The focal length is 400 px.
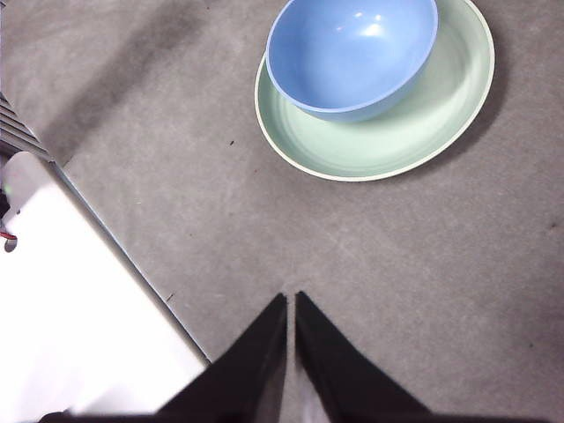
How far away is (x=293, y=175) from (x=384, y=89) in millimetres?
110

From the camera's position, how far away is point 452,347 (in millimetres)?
277

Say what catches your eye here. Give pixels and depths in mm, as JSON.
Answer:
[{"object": "white panel", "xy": [80, 318], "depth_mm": 388}]

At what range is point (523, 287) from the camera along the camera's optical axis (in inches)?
10.73

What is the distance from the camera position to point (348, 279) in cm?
31.6

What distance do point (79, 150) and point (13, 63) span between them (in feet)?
0.73

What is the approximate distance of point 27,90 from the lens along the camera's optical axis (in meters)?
0.53

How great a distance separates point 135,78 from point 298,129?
0.737 ft

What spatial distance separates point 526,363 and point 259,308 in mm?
195

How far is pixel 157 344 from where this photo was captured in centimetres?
35.3

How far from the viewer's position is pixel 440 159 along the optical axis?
31.8 centimetres

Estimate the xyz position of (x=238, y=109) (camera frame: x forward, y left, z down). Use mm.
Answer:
(403, 51, -102)

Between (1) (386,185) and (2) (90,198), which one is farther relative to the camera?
(2) (90,198)

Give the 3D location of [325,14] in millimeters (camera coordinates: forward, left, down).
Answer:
(363, -33, -178)

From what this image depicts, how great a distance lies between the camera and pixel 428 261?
29.8cm

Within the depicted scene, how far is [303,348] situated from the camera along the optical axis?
0.10m

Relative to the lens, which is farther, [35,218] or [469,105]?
[35,218]

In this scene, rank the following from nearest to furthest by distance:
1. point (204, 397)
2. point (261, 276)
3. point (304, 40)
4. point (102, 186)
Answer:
point (204, 397) < point (261, 276) < point (304, 40) < point (102, 186)
